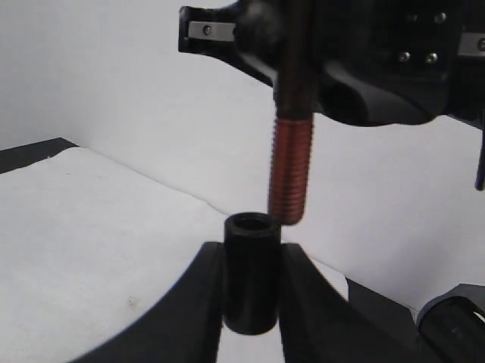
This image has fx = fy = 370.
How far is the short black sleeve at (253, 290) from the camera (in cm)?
10.8
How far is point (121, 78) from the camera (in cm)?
69.3
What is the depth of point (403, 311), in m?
0.677
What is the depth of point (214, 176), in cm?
71.4
